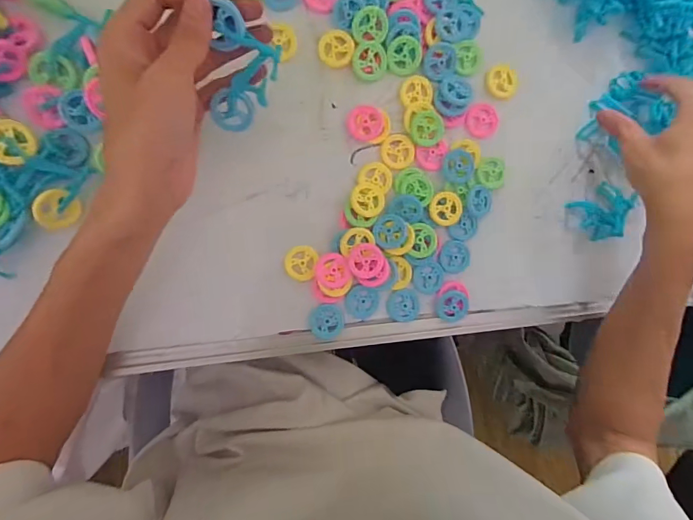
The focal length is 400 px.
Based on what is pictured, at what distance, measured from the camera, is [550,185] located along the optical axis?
38.6 cm

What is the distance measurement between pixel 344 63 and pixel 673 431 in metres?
0.764

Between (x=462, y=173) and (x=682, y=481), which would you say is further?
(x=682, y=481)

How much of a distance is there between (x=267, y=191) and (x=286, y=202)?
0.062 ft

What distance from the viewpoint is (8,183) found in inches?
11.17

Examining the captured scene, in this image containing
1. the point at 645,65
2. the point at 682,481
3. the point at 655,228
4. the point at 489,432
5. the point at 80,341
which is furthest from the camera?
the point at 682,481

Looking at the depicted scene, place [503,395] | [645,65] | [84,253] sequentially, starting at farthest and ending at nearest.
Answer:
1. [503,395]
2. [645,65]
3. [84,253]

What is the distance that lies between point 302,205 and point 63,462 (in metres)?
0.556

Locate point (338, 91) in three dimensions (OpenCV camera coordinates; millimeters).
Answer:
(-7, -143, 341)

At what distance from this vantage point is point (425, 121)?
13.68 inches

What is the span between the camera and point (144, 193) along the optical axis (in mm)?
220

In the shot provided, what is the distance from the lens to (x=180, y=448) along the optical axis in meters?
0.435

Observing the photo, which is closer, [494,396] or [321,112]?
[321,112]

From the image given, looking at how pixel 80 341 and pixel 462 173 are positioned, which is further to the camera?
pixel 462 173

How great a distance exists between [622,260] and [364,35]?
317 mm

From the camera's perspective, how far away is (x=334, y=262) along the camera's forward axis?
1.110 feet

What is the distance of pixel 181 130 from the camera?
0.225 m

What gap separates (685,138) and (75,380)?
0.469 meters

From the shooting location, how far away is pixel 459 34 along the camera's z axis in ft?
1.142

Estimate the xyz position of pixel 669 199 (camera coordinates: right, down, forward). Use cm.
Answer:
(24.2, -4.6, 30.1)

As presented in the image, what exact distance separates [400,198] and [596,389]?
0.260 metres

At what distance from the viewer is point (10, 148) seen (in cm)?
27.7

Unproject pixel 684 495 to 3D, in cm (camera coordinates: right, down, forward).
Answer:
(101.1, 70.4, 120.3)
